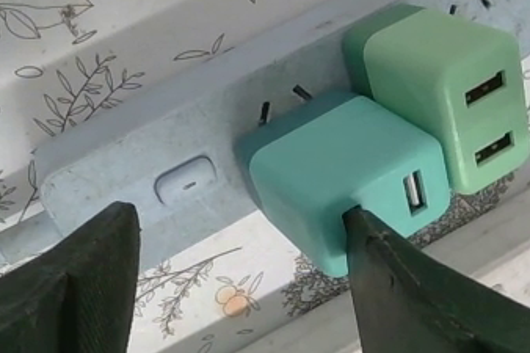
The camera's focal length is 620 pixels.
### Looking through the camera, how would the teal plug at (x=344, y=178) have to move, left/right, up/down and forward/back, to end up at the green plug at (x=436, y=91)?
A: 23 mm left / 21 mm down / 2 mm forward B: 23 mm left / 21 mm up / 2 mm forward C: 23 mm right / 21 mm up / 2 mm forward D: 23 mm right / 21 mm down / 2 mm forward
C

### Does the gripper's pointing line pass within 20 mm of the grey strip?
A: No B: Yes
B

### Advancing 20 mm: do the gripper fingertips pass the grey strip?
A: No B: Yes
A

